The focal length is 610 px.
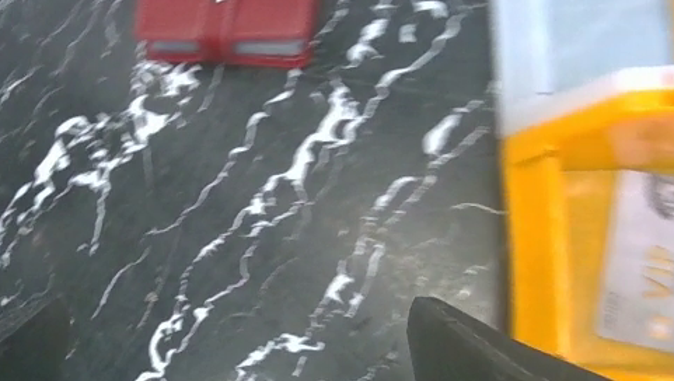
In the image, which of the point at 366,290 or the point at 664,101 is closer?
the point at 664,101

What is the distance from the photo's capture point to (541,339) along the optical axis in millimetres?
282

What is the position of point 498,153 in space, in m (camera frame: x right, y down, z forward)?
(0.085, -0.019, 0.345)

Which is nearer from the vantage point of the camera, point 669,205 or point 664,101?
point 664,101

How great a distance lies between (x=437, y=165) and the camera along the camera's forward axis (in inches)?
13.66

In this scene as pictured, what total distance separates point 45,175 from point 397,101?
22.3 centimetres

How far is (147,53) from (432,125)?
183 mm

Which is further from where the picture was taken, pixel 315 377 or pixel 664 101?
pixel 315 377

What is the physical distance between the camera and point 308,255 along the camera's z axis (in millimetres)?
341

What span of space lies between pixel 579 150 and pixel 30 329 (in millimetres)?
261

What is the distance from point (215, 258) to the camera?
345 mm

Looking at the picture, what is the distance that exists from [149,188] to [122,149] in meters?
0.033

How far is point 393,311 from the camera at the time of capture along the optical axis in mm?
329

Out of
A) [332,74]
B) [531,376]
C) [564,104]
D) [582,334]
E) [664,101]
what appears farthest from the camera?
[332,74]

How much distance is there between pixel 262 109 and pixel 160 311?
13.4 cm

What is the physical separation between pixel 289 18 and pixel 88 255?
0.600ft

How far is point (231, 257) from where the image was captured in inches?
13.56

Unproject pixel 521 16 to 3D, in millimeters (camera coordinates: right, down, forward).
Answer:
(89, -85, 322)

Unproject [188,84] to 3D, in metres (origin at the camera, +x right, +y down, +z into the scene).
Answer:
(-0.093, -0.066, 0.374)

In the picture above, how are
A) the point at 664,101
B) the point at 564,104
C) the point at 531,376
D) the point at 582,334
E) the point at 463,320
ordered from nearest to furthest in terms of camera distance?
1. the point at 531,376
2. the point at 463,320
3. the point at 664,101
4. the point at 564,104
5. the point at 582,334

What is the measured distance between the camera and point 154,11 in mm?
356

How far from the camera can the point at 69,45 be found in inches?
15.38

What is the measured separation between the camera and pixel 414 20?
0.370 metres
